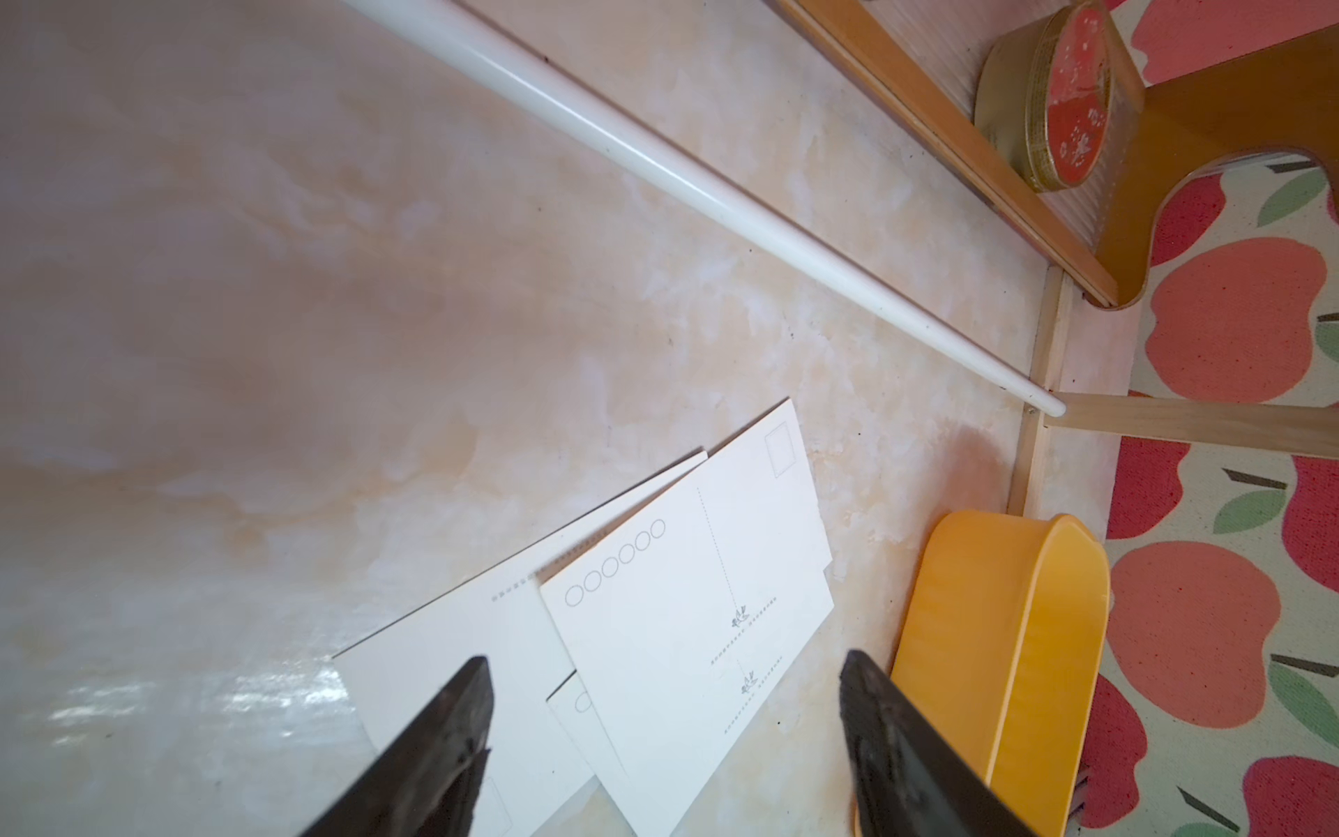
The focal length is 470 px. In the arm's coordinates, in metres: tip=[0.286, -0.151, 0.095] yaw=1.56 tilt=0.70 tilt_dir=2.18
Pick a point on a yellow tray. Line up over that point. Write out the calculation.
Yellow tray: at (1011, 597)
Spot straight below the gripper: (527, 547)
Offset right in the picture ≈ 0.246 m
Offset up in the picture ≈ -0.059 m
Picture right, in the arm's axes = (cos(yaw), sin(yaw)) = (cos(1.56), sin(1.56)) = (0.011, 1.000)
Picture up, in the arm's axes = (-sin(yaw), cos(yaw)) = (-1.000, 0.011)
Move = offset right * picture right + offset up * picture up = 0.246 * (0.011, 1.000) + (-0.059) * (-1.000, 0.011) = (0.062, 0.245) m
New position = tip + move = (0.286, -0.151) + (0.062, 0.245) = (0.348, 0.094) m
Distance to move = sqrt(0.062^2 + 0.245^2) = 0.253 m
Lined up already (within 0.02 m)? 0.253 >= 0.02, so no
